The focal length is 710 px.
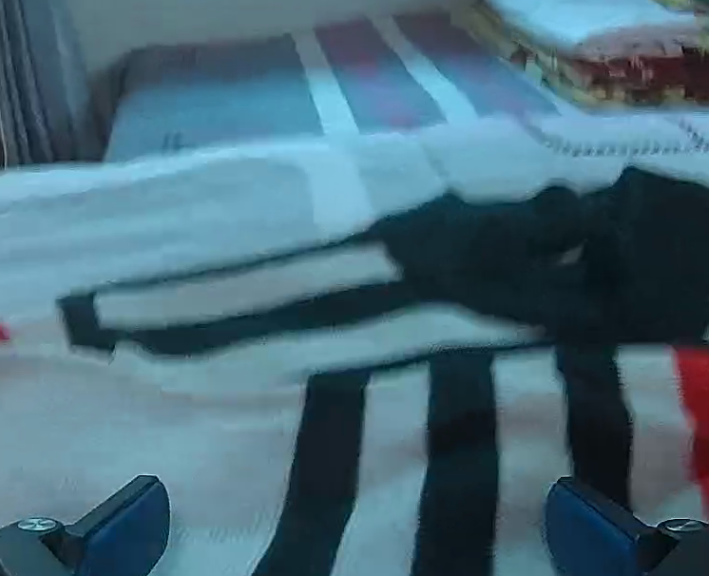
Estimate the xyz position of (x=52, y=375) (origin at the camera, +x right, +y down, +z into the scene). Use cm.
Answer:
(-9.2, 2.6, 20.1)

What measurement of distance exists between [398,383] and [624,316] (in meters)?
0.082

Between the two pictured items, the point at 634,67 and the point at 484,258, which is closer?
the point at 484,258

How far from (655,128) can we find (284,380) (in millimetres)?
273

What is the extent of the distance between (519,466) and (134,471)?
98mm

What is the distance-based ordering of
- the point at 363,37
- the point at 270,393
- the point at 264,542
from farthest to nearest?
the point at 363,37 > the point at 270,393 > the point at 264,542

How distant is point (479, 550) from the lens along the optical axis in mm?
150

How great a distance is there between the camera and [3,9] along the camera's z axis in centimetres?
134.9

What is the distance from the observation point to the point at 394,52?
1.483 metres

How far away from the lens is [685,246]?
25.1 centimetres

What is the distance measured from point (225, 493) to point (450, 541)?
5.6 centimetres

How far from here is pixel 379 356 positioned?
0.683ft

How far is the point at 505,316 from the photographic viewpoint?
222mm

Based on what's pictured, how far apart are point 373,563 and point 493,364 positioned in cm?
7.4

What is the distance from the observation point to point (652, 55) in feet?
3.686

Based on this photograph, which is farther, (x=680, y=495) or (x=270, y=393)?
(x=270, y=393)

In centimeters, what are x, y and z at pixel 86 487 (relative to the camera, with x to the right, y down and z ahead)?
(-6.9, 5.1, 16.7)

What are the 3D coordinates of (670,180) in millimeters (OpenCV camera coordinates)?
(140, -49, 288)

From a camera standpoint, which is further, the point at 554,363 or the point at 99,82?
the point at 99,82

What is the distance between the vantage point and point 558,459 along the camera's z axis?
0.169 meters

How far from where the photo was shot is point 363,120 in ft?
3.747

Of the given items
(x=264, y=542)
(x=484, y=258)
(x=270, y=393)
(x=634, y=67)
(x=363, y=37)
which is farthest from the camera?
(x=363, y=37)
